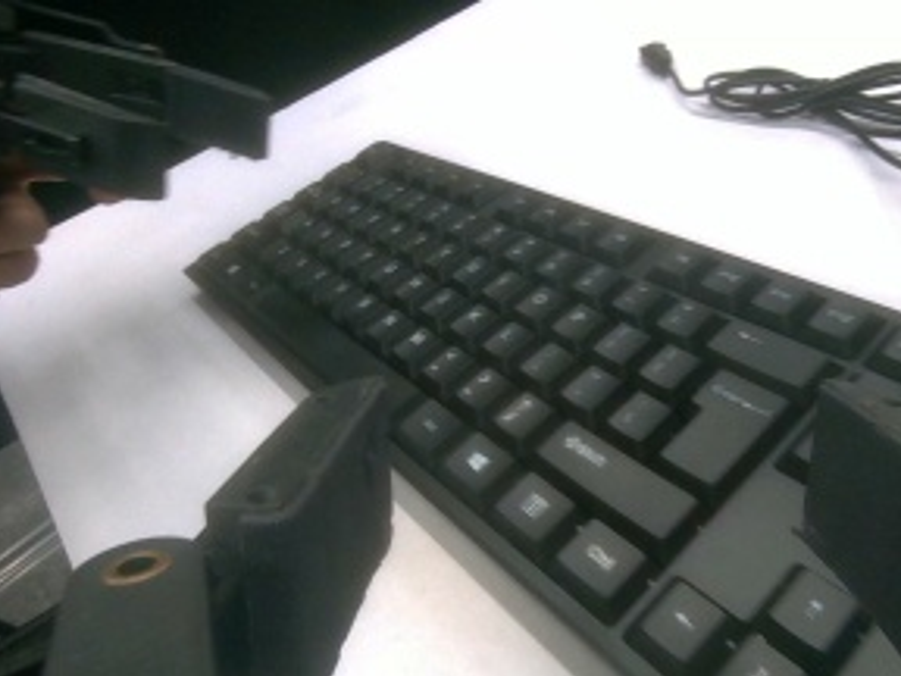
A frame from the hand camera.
Input: is the Shift key near <599, 474> more than 3 centimeters across
(Y/N)
Output: N
Input: Which direction on screen, down or up, brings the keyboard near <605, 361> to the Shift key near <599, 474>?
Output: down
Input: Determine whether the keyboard near <605, 361> must move left or right to become horizontally centred in the image.
Output: left
